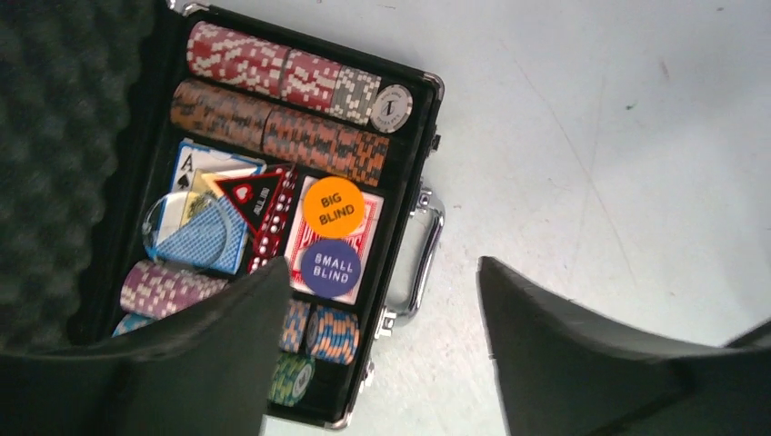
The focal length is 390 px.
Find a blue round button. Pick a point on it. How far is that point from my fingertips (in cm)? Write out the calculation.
Where the fingertips would meet: at (383, 266), depth ≈ 14.9 cm
Blue round button: at (330, 263), depth ≈ 31.2 cm
Ahead = object depth - fingertip depth = 31.2 - 14.9 = 16.3 cm
Right of the fingertips ≈ -4.4 cm
Down from the fingertips ≈ 1.8 cm
Total distance = sqrt(ahead^2 + right^2 + down^2) = sqrt(16.3^2 + (-4.4)^2 + 1.8^2) = 17.0 cm
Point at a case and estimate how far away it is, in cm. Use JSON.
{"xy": [148, 141], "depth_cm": 28.4}
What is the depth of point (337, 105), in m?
0.29
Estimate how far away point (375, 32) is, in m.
0.34
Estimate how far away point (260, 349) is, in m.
0.11
